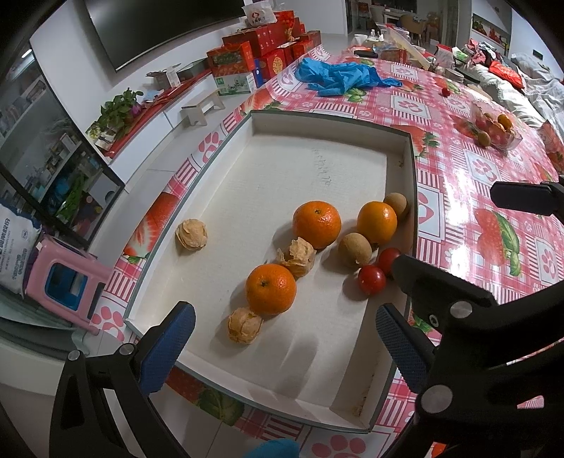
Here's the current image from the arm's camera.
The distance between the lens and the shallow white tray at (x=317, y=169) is 22.7 centimetres.
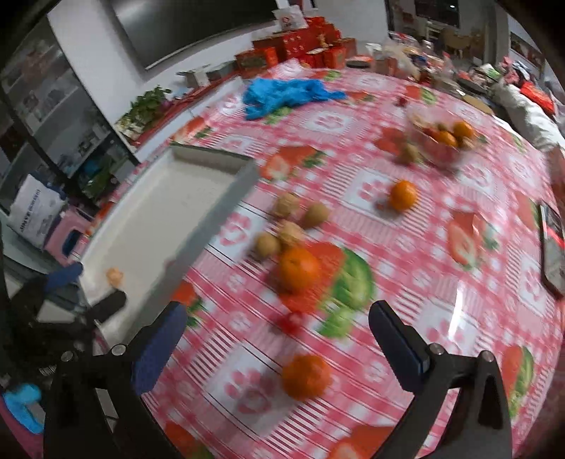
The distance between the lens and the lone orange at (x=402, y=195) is 18.7 centimetres.
